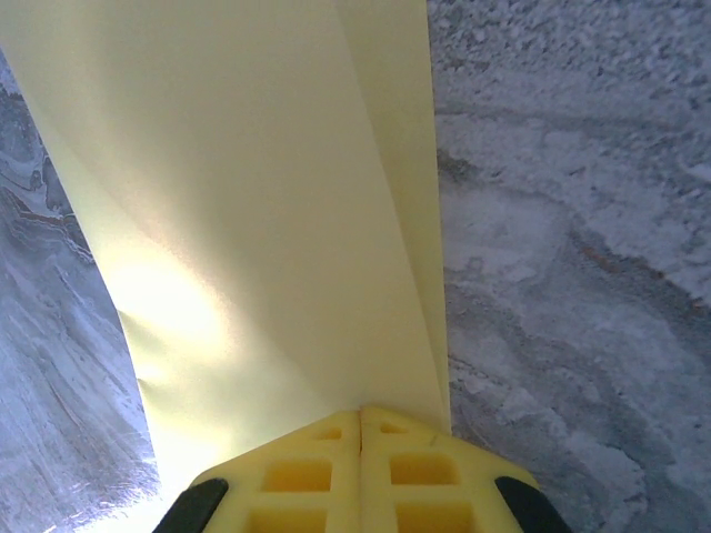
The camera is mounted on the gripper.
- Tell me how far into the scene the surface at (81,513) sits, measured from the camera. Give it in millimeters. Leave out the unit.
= 188
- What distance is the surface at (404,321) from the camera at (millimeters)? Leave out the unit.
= 84
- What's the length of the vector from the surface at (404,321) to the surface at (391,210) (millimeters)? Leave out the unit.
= 22
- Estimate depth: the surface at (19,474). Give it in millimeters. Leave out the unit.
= 221
